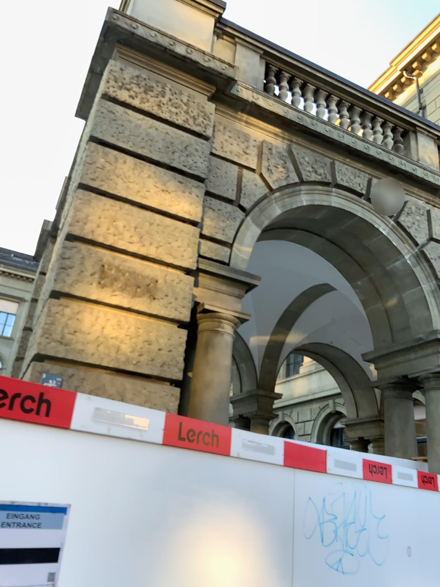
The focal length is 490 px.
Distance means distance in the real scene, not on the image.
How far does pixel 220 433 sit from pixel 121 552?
2.63ft

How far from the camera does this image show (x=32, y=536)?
5.88ft

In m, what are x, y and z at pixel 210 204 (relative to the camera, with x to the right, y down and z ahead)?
(-0.08, -0.84, 4.95)

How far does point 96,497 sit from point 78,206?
9.04ft

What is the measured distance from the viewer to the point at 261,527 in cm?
273

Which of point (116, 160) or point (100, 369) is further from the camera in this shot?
point (116, 160)

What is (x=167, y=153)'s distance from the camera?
477 cm

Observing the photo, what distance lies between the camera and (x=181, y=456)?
95.2 inches

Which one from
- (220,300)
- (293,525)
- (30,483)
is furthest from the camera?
(220,300)

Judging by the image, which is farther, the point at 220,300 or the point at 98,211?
the point at 220,300

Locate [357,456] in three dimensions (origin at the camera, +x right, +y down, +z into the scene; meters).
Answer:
(1.00, 1.22, 3.57)

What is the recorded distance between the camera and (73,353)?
3.70m

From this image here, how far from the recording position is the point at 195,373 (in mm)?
4371

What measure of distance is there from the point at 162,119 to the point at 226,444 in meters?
3.42

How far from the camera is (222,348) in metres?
4.62

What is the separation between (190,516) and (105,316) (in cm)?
196

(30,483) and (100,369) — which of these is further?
(100,369)

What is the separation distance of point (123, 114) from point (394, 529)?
4289 mm

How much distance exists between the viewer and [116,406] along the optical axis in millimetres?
2184

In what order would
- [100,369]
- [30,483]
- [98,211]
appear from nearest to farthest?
[30,483], [100,369], [98,211]

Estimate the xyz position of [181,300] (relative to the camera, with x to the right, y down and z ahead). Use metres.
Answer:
(-0.33, 0.11, 4.30)

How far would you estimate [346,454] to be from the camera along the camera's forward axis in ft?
11.3

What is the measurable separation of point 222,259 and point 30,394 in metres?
3.19
